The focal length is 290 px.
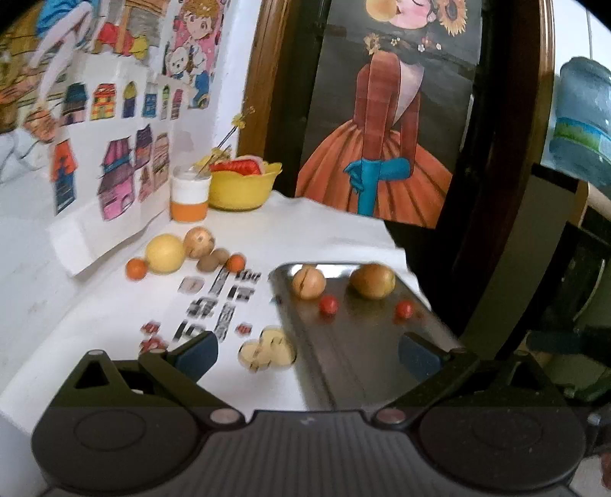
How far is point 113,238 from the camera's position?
0.338m

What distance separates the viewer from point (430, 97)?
2.788 feet

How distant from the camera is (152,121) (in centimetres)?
36.7

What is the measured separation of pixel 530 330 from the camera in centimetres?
64.7

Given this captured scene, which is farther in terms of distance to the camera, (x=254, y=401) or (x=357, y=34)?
(x=357, y=34)

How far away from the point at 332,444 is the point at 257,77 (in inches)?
32.18

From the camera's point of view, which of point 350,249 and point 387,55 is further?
point 387,55

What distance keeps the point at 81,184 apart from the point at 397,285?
0.481 meters

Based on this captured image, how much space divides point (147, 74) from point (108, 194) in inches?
7.72

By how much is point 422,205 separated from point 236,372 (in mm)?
1027

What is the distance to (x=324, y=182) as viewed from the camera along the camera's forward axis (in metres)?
1.014

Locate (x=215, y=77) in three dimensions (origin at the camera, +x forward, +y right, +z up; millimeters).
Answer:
(582, -235, 478)

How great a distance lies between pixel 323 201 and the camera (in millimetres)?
1052

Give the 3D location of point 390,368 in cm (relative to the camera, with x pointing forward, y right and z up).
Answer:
(29.8, 9.4, -11.8)

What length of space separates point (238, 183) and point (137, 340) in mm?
404

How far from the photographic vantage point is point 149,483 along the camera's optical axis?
0.109ft

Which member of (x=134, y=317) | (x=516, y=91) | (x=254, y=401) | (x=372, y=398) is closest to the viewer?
(x=254, y=401)

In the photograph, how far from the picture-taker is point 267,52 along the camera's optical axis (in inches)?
23.81

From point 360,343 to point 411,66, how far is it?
98.8cm

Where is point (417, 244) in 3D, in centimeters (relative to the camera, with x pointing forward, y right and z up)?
(115.0, 46.9, 8.9)

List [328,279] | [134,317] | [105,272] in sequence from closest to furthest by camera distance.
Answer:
[134,317], [105,272], [328,279]

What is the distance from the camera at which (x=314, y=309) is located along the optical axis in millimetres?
373

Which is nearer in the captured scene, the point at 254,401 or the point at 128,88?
the point at 254,401
